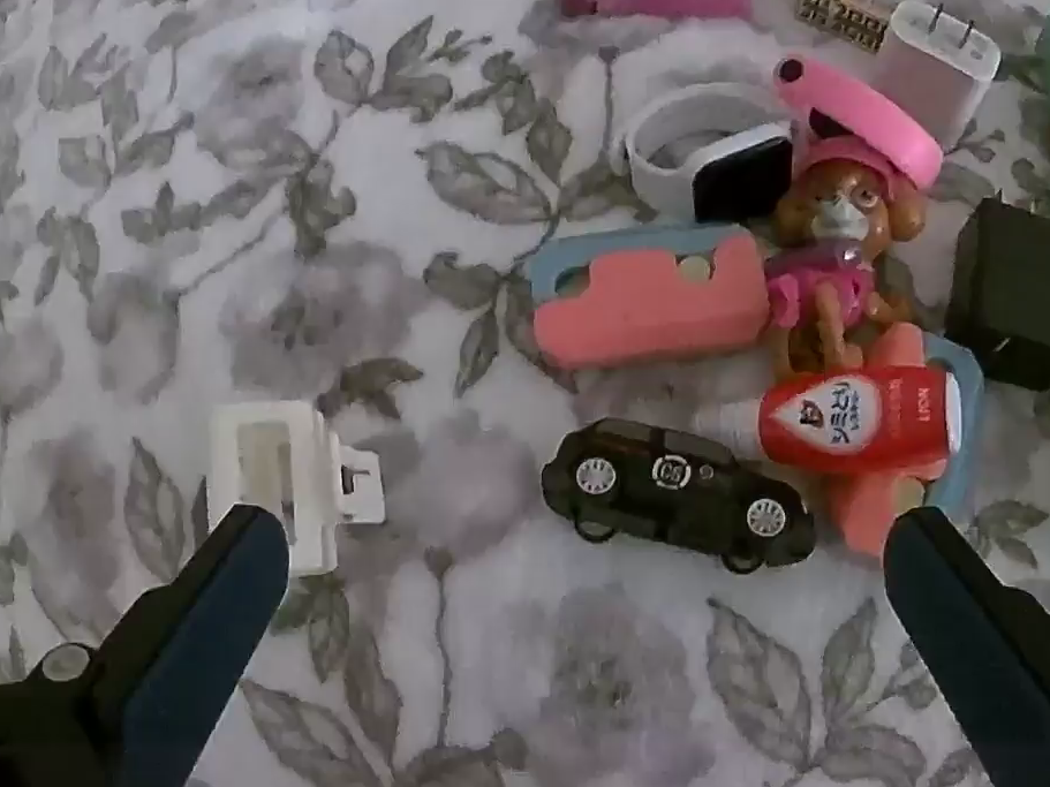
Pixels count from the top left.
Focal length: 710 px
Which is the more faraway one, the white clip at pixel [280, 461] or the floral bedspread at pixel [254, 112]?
floral bedspread
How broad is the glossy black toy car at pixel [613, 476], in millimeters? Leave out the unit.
30
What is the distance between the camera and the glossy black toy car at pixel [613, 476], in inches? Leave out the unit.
6.9
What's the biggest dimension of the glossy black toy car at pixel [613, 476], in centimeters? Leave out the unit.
7.1
